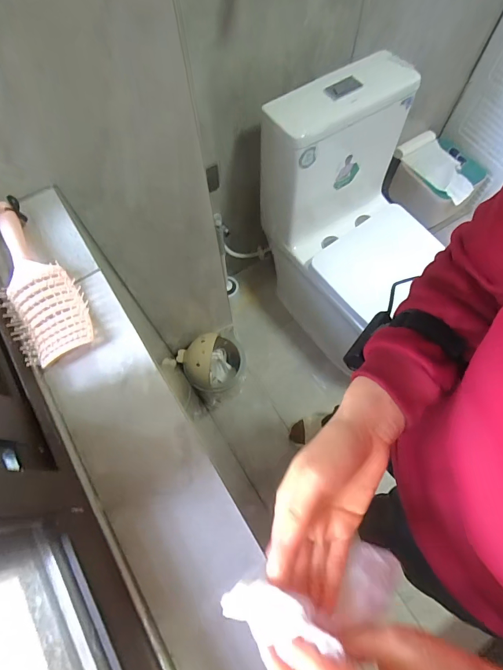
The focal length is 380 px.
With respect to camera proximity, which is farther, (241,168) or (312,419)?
(312,419)

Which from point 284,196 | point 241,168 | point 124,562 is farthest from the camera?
point 284,196

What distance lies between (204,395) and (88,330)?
0.830 m

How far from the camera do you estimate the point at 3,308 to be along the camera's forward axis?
0.436 m

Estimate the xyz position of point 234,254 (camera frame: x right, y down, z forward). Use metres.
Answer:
(-0.060, -0.285, 1.336)

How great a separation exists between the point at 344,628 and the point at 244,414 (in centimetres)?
103.7

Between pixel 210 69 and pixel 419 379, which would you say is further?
pixel 210 69

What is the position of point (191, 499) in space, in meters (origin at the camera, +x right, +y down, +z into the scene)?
(-0.060, 0.165, 0.380)

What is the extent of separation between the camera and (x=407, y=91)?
0.891m

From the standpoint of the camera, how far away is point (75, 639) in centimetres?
28.0

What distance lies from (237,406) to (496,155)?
135.2 centimetres

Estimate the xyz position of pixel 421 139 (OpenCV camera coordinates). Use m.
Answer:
(0.693, -0.796, 1.518)

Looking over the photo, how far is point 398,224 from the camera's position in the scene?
3.680 ft

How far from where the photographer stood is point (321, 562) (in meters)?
0.290

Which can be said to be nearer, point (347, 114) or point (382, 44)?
point (347, 114)

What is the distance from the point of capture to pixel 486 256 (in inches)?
12.66

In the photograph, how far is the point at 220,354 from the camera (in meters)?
1.284

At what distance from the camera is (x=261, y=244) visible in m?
1.322

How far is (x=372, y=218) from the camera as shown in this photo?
112.6cm

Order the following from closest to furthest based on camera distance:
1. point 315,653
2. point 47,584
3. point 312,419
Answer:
point 315,653, point 47,584, point 312,419

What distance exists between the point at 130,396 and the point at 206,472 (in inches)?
4.66

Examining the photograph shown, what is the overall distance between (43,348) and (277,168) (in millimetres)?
857

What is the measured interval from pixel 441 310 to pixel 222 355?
983 mm
